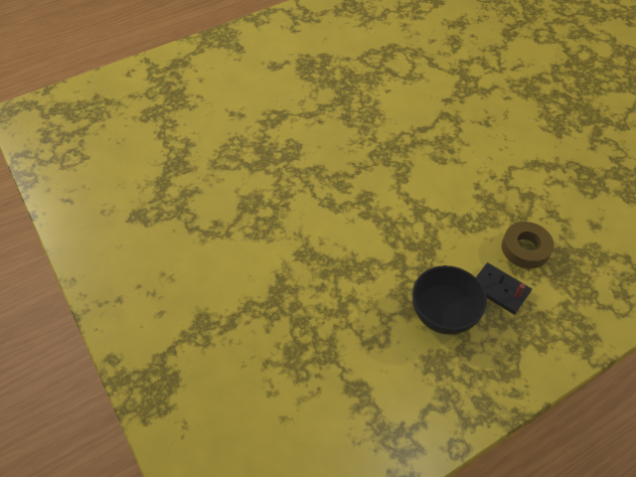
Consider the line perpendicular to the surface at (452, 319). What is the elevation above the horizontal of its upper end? around 90°
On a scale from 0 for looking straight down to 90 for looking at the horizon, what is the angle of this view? around 36°
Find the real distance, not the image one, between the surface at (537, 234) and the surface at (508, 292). around 10.3 cm
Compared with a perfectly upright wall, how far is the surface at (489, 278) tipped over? around 89°
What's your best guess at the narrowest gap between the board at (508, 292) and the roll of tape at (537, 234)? around 2.6 cm
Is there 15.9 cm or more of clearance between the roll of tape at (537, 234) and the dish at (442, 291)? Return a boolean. false
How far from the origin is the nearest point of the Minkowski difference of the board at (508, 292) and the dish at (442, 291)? around 1.1 cm
